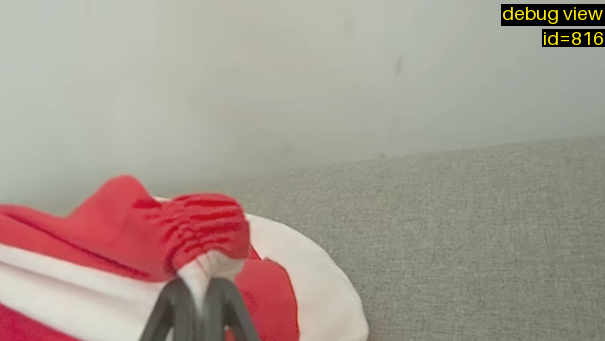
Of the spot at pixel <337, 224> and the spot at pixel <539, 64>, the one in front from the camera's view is the spot at pixel <337, 224>.
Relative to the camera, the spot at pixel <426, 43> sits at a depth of 0.44 metres.
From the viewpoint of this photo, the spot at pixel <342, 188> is 0.33 metres away.
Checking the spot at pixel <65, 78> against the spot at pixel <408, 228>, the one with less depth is the spot at pixel <408, 228>.
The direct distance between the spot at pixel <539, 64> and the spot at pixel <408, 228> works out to 0.22 metres.
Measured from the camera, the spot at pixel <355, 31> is 0.44 metres away.
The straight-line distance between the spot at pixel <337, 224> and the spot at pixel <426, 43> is 0.21 metres.
